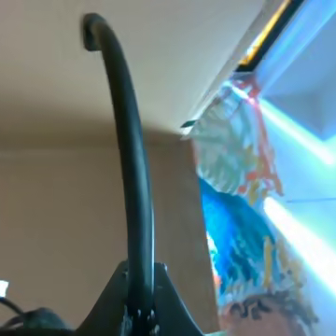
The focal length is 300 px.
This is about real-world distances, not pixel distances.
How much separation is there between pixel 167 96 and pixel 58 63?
28.2 cm

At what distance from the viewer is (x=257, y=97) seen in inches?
100.46

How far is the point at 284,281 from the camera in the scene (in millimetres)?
2172

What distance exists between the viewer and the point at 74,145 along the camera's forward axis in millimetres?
989

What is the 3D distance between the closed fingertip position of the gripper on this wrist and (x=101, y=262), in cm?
89.3

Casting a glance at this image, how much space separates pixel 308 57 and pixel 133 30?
2.067m

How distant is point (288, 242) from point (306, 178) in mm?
524

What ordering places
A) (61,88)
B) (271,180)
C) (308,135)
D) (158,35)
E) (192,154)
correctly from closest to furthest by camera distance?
1. (158,35)
2. (61,88)
3. (192,154)
4. (271,180)
5. (308,135)

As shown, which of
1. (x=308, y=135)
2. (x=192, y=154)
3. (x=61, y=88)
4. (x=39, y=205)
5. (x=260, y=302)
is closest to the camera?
(x=61, y=88)

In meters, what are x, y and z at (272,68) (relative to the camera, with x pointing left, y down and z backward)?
(-0.808, -0.770, -2.414)

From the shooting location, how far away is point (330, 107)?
2.471 metres

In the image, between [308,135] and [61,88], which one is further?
[308,135]

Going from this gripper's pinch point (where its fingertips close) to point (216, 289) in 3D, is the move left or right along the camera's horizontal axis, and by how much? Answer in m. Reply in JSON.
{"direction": "right", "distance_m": 0.159}

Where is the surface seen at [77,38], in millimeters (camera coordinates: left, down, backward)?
(164, -235, -537)

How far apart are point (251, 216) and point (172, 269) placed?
142.2 centimetres

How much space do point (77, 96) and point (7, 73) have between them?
0.168 m

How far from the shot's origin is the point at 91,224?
95.3cm

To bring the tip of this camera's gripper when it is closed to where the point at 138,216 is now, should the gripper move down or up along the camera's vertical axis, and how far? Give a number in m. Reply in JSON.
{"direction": "up", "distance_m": 0.019}

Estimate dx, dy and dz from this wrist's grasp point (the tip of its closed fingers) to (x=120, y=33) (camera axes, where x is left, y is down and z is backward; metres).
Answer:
(0.076, -0.273, -0.441)

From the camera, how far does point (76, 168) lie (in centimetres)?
99.8

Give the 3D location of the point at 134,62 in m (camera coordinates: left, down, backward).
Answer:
(0.071, -0.216, -0.615)

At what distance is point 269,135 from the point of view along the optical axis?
2473mm

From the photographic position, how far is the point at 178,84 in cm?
71.7

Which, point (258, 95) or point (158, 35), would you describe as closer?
point (158, 35)

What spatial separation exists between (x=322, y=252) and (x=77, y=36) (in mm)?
2324

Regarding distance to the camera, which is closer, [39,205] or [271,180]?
[39,205]

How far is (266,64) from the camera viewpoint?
244.7cm
